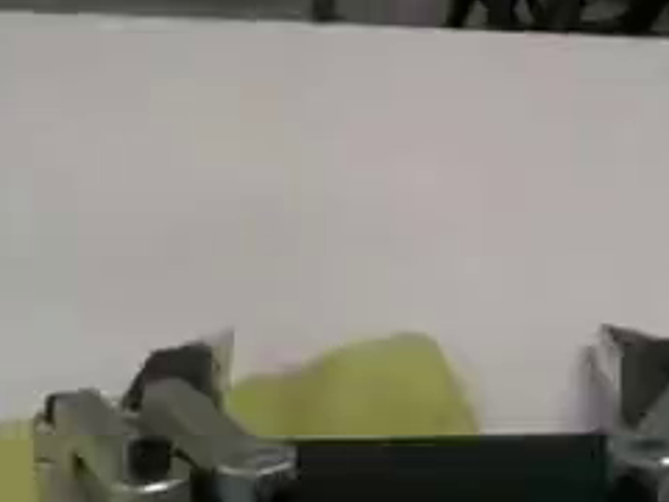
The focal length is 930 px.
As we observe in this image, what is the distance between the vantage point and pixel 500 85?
336 millimetres

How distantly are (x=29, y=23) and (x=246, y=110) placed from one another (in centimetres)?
11.9

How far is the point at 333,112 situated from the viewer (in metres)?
0.323

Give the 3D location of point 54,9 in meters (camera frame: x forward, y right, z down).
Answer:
(1.255, -0.379, -0.328)

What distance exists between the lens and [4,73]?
349 mm

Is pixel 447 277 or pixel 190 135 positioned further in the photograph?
pixel 190 135

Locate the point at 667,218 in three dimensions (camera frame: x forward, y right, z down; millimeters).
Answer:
(271, 100, -10)

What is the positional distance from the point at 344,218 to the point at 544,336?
7.2cm

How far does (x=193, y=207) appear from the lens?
28.1 cm

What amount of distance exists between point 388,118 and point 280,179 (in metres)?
0.052

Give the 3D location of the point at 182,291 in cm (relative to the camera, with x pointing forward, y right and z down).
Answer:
(25.1, -4.0, 1.0)

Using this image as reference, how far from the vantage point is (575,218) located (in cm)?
27.2

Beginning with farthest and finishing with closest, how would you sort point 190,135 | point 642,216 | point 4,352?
point 190,135, point 642,216, point 4,352

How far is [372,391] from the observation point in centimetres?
22.1

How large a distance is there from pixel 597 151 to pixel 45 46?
0.217 m

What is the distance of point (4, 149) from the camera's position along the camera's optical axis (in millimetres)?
308

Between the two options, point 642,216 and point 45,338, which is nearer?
point 45,338

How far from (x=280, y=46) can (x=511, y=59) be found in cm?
9.1

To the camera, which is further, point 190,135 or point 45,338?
point 190,135

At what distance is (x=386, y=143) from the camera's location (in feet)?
1.004

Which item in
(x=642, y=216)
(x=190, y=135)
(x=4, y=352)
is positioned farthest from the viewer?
(x=190, y=135)

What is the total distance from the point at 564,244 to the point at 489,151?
51 millimetres

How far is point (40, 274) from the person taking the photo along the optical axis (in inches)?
10.14
